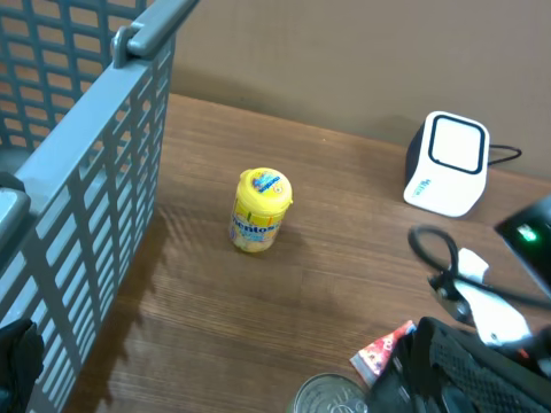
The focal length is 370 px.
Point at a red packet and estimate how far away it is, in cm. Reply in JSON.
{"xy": [371, 357], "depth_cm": 36.6}
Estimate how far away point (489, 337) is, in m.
0.266
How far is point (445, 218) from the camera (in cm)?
51.4
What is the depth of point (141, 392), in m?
0.328
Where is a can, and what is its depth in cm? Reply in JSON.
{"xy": [264, 194], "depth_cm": 37.2}
